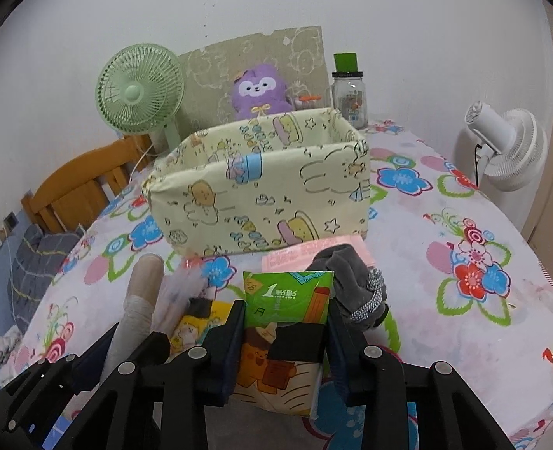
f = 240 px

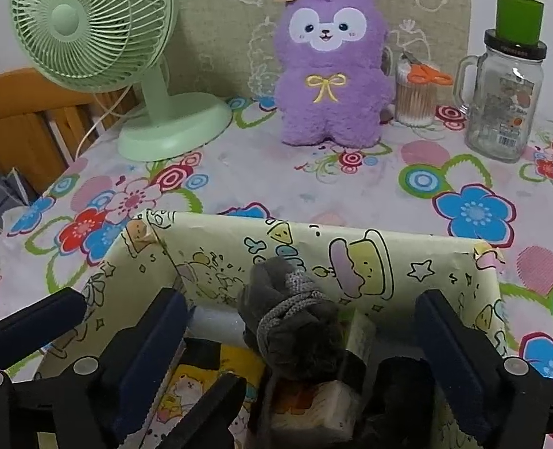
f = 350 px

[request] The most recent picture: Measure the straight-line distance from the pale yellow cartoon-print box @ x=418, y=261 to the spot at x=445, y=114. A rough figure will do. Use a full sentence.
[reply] The actual distance between the pale yellow cartoon-print box @ x=418, y=261 and the spot at x=445, y=114 is close to 0.35 m.
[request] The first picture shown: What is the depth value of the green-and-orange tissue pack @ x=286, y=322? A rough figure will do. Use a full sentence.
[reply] The green-and-orange tissue pack @ x=286, y=322 sits 0.10 m from the camera.
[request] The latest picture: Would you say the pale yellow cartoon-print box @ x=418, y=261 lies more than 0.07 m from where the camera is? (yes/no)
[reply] Yes.
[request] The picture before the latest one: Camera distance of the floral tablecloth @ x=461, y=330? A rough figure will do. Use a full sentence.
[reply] The depth of the floral tablecloth @ x=461, y=330 is 0.12 m.
